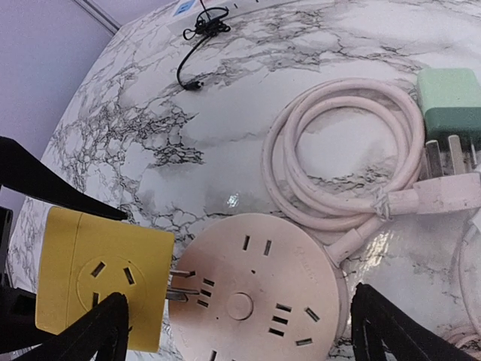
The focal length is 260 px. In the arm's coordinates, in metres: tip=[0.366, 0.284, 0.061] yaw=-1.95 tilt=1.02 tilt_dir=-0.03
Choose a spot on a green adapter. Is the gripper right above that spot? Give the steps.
Green adapter: pixel (448, 92)
Where the gripper would land: (265, 307)
Offset right in the image ~ 0.121 m
Offset up in the image ~ 0.091 m
Image right, in the arm's axes = (cos(yaw), sin(yaw)) = (cos(-1.95), sin(-1.95)) = (-0.370, -0.929)
Image up, in the arm's axes = (-sin(yaw), cos(yaw)) = (0.929, -0.370)
Move = offset right * image right + offset up * image up = 0.121 * (-0.370, -0.929) + 0.091 * (0.929, -0.370) = (0.040, -0.146) m
Target = tip + move = (0.366, 0.284) + (0.040, -0.146) = (0.406, 0.138) m
Length of the move = sqrt(0.040**2 + (-0.146)**2) = 0.151 m
Lined up (within 0.02 m)? 0.151 >= 0.02, so no
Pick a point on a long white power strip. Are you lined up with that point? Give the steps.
Long white power strip: pixel (184, 15)
Where the gripper would land: (265, 307)
Offset right in the image ~ -0.085 m
Offset up in the image ~ 0.338 m
Image right, in the arm's axes = (cos(yaw), sin(yaw)) = (cos(-1.95), sin(-1.95)) = (-0.370, -0.929)
Image up, in the arm's axes = (-sin(yaw), cos(yaw)) = (0.929, -0.370)
Move = offset right * image right + offset up * image up = -0.085 * (-0.370, -0.929) + 0.338 * (0.929, -0.370) = (0.345, -0.046) m
Target = tip + move = (0.366, 0.284) + (0.345, -0.046) = (0.711, 0.238) m
Length of the move = sqrt(0.345**2 + (-0.046)**2) = 0.348 m
Lined up (within 0.02 m)? 0.348 >= 0.02, so no
